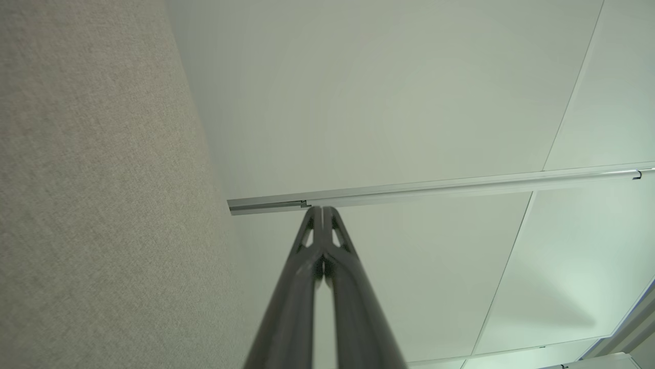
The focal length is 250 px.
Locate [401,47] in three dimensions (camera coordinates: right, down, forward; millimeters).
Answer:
(178, -353, 591)

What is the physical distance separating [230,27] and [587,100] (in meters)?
0.96

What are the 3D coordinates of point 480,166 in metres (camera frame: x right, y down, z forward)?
(0.467, -0.089, 0.759)

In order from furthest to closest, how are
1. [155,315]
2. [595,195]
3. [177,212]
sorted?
[595,195], [177,212], [155,315]

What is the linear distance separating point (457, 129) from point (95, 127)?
29.90 inches

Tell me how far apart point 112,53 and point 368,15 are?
1.755ft

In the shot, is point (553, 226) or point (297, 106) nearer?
point (297, 106)

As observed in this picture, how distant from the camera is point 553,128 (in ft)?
2.32

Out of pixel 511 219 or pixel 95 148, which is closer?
pixel 95 148

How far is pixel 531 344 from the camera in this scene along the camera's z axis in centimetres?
126.1

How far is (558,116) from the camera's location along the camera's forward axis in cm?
69.0

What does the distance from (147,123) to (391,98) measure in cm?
56.6

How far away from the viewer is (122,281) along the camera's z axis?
0.18 metres

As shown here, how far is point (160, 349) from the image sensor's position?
0.21 metres

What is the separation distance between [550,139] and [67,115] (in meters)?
1.02

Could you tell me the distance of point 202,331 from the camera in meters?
0.28

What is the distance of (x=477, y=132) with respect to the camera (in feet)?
2.31

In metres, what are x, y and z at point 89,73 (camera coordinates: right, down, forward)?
(-0.173, -0.089, 0.173)

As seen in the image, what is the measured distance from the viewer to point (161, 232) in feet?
0.76

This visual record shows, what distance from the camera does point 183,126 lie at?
30.1cm

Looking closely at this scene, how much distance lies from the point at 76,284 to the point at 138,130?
13.4 centimetres

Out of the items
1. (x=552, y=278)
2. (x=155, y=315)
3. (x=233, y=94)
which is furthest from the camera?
(x=552, y=278)

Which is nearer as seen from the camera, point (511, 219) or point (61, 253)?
point (61, 253)
